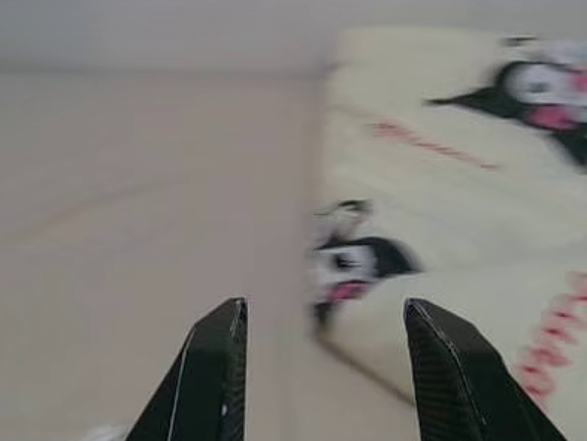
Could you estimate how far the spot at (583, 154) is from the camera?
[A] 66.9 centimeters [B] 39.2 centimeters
A
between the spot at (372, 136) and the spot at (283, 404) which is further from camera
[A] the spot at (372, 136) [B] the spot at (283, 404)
A
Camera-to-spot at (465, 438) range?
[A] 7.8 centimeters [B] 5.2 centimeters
A
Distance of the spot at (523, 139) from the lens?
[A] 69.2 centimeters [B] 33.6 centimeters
A
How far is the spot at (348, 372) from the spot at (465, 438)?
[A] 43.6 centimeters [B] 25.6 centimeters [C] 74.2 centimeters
A
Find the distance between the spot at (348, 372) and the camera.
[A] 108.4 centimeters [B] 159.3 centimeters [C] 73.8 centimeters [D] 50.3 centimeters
D
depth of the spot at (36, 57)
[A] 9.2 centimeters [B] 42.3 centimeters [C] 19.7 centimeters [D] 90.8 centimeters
D
